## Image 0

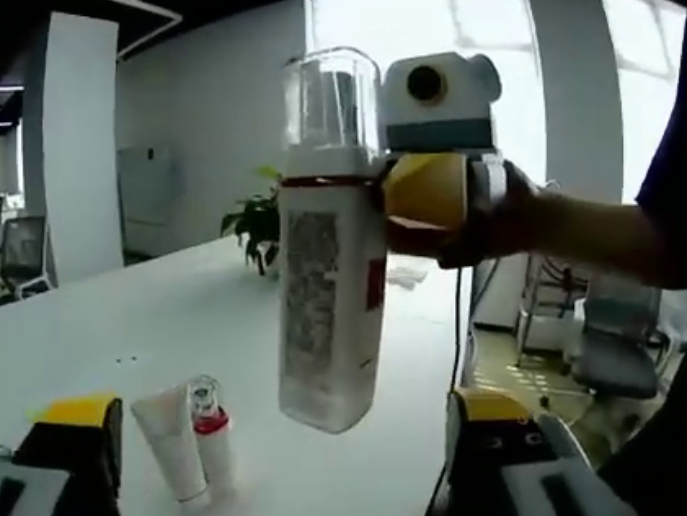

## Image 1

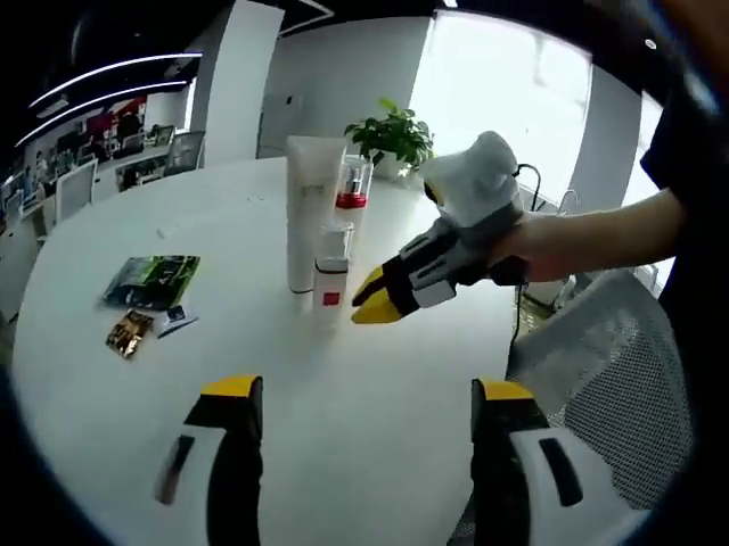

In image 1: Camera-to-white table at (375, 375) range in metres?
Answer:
0.22 metres
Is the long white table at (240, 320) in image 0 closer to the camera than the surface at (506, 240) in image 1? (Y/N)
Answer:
N
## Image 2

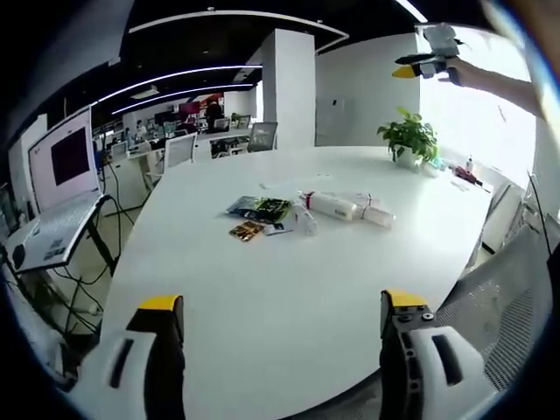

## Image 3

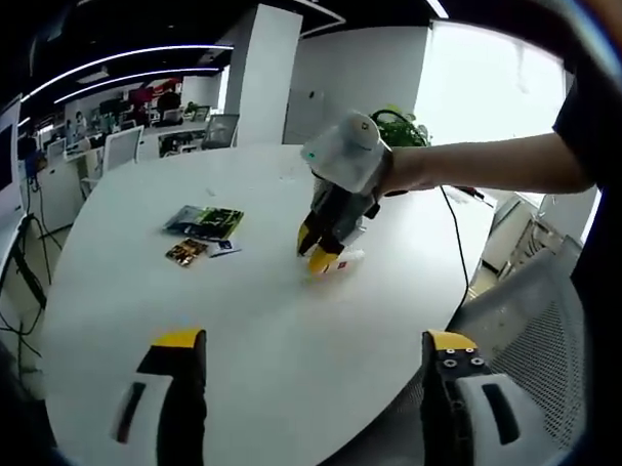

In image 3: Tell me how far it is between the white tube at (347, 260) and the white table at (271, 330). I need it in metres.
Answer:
0.18 metres
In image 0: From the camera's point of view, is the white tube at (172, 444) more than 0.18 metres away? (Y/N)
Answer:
Y
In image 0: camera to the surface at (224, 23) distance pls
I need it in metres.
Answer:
2.51 metres
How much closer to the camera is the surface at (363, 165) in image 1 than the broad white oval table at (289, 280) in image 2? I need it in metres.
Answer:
0.05 metres
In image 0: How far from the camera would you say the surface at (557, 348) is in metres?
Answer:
1.92 metres
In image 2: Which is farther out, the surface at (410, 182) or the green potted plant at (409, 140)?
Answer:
The green potted plant at (409, 140)
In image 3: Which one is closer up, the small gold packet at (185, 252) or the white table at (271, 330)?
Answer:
The white table
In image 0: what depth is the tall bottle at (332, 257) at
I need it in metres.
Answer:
0.10 metres
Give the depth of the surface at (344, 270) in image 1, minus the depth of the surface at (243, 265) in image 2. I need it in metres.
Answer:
-0.11 metres
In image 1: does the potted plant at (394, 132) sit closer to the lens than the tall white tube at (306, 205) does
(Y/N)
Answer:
N
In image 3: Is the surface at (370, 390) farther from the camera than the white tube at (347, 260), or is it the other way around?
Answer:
The white tube at (347, 260)
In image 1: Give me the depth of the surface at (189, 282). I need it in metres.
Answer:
0.26 metres
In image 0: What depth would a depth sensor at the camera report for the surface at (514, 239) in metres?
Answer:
0.25 metres
